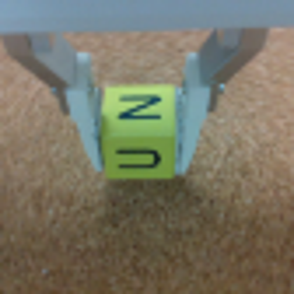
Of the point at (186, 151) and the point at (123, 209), the point at (123, 209) is lower.
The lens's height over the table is 0.182 m.
